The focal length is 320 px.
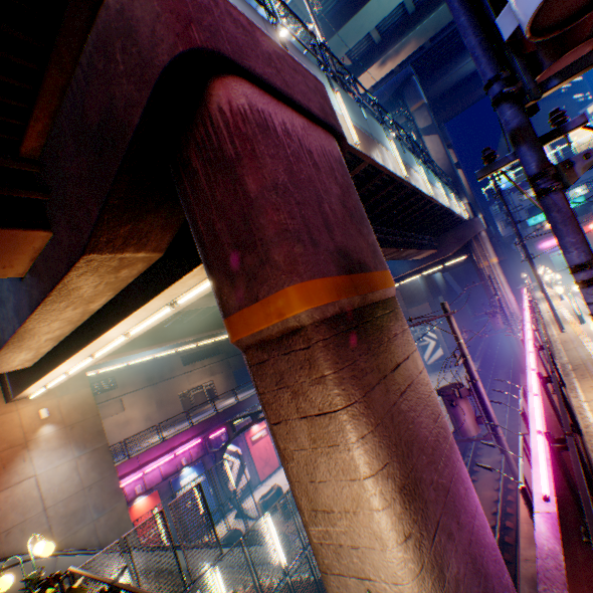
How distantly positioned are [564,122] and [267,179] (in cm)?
309

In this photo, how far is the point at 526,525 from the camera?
12.9m

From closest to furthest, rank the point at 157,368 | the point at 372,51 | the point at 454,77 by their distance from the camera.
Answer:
the point at 372,51, the point at 454,77, the point at 157,368

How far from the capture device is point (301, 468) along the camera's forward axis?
402 centimetres

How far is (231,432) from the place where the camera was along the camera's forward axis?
2233cm

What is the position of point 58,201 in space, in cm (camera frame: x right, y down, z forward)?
(-402, -160, 558)

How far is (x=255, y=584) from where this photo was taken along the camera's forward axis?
10658mm

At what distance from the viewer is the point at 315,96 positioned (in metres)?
6.02

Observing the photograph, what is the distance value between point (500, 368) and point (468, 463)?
22.0 m

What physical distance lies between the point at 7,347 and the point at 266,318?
8673mm

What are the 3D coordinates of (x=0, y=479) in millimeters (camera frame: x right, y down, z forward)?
(-12154, 7560, 13241)

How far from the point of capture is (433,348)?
138 ft

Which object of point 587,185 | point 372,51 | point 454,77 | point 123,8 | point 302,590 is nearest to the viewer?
point 123,8

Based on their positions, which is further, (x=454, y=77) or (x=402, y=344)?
(x=454, y=77)

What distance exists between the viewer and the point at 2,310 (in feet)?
26.6

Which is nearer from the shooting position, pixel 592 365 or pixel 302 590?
pixel 592 365

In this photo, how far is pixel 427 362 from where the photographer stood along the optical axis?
4257 cm

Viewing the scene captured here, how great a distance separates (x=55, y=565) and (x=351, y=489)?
1264 centimetres

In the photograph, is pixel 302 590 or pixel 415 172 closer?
pixel 302 590

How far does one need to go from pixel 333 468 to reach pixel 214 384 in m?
51.5

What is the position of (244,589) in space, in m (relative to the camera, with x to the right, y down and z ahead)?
(-1.70, 9.65, 10.33)

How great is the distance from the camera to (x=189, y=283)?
6.77 meters

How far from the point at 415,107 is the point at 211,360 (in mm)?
44194
